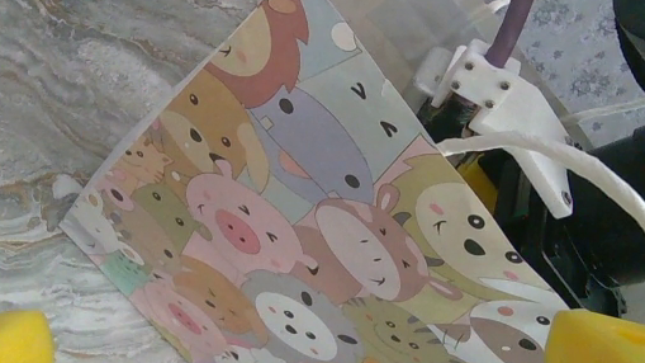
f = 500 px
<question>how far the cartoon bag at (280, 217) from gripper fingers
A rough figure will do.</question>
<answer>roughly 0.12 m</answer>
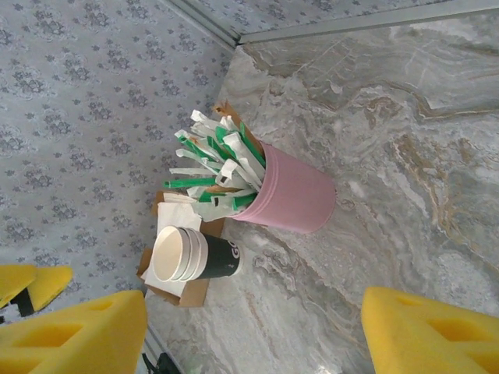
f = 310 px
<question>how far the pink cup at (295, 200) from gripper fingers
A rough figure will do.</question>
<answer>roughly 0.31 m</answer>
